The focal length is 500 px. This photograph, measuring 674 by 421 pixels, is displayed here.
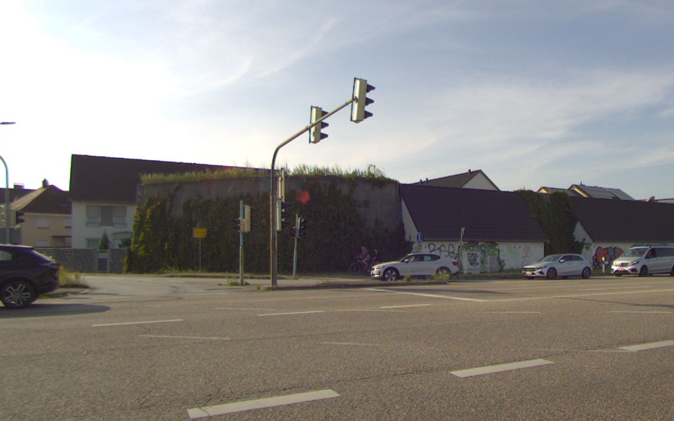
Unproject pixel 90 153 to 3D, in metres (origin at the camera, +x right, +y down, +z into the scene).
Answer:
(-23.17, -5.10, 49.84)

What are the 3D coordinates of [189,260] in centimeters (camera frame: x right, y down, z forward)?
(-1007, 334, 3533)

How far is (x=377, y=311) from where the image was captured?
33.4 ft

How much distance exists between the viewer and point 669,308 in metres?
10.3

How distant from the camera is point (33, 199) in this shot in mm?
66207

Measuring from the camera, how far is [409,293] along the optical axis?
48.0 ft

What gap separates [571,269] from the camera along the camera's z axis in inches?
1076

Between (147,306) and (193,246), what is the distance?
24228mm

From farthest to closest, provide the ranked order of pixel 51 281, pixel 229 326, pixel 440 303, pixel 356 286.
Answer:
pixel 356 286
pixel 51 281
pixel 440 303
pixel 229 326

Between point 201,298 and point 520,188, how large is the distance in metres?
34.5

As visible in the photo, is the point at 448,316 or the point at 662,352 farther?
the point at 448,316

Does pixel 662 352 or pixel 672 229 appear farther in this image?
pixel 672 229

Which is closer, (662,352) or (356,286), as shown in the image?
(662,352)

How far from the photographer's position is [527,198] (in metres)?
42.2

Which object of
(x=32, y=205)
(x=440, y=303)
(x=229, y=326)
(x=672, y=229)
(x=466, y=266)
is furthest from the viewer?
(x=32, y=205)

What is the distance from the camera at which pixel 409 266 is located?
25081 millimetres

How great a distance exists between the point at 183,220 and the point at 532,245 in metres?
26.6

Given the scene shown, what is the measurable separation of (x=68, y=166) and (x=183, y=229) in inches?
691

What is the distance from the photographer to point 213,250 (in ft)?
114

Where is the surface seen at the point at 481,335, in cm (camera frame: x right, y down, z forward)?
(223, 186, 745)

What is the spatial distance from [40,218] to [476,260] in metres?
57.5

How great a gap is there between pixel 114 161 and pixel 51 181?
26.5m

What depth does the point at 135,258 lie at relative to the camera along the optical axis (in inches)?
1462
